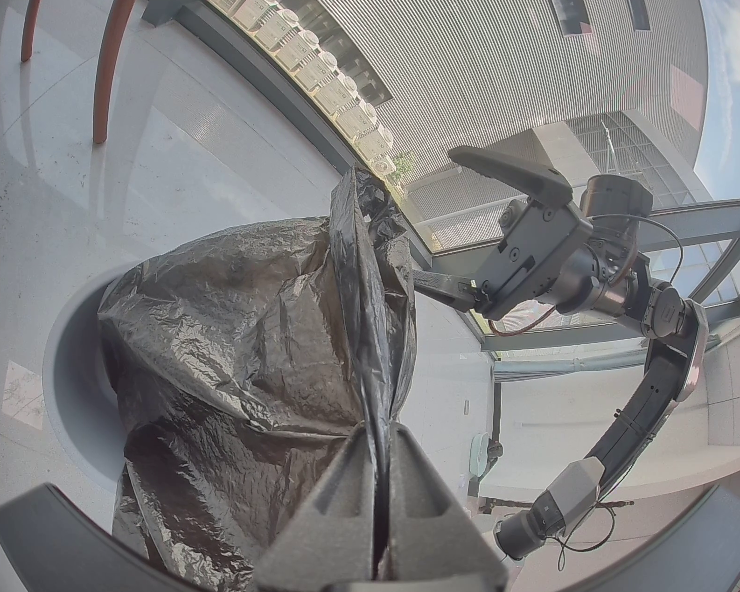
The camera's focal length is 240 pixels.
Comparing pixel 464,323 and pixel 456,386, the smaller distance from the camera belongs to pixel 456,386.
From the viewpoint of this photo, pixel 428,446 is 1.13 meters away.
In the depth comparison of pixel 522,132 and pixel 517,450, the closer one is pixel 522,132.
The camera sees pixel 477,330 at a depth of 2.04 meters.
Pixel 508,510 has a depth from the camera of 2.27 meters.
